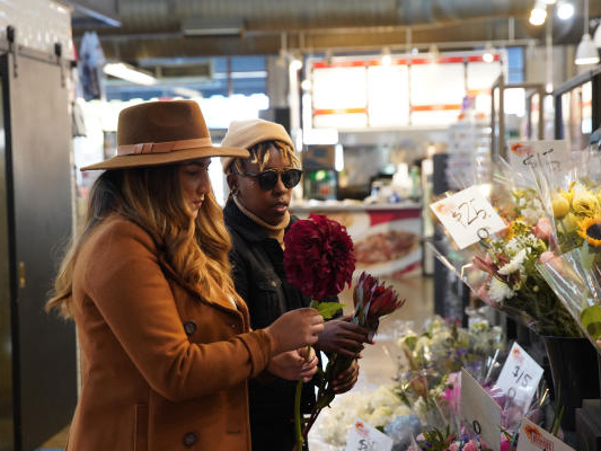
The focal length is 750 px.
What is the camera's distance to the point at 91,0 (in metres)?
4.58

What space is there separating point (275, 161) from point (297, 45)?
10.7 meters

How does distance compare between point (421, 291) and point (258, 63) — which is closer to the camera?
point (421, 291)

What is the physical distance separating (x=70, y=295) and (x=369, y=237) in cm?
990

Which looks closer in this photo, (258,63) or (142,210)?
(142,210)

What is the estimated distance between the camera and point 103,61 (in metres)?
7.56

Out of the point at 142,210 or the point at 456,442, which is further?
the point at 456,442

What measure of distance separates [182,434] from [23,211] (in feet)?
9.81

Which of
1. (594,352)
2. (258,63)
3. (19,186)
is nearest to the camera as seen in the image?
(594,352)

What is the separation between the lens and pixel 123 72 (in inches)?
418

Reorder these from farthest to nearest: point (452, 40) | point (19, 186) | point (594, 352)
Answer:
point (452, 40) → point (19, 186) → point (594, 352)

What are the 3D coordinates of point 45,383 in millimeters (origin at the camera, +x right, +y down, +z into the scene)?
(-1467, 912, 4301)

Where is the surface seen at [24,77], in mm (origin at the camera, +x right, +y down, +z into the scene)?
(-1524, -818, 4121)

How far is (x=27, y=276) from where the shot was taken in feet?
13.5

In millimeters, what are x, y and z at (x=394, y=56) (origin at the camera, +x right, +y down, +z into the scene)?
(1406, -2534, 11258)

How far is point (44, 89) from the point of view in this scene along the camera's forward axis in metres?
4.37

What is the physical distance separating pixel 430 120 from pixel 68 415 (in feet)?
26.7

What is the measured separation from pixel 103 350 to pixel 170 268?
200 mm

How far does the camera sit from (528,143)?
9.41 feet

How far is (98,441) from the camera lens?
1.45 meters

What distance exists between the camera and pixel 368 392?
3300 mm

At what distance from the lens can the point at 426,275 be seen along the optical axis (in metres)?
11.4

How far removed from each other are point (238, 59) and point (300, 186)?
5.84 m
